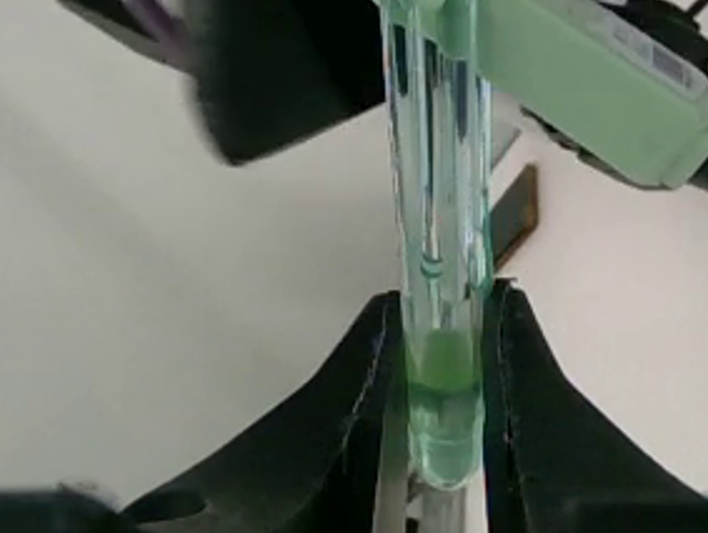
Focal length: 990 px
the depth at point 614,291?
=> 68.8 cm
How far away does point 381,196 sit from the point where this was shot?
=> 117.1 cm
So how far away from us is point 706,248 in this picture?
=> 58.2 cm
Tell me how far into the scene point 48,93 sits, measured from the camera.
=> 110.9 cm
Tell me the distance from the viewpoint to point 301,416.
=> 9.7 cm
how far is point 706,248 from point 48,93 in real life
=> 77.6 cm
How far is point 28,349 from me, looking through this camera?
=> 149.9 cm
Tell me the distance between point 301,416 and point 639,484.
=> 3.4 cm
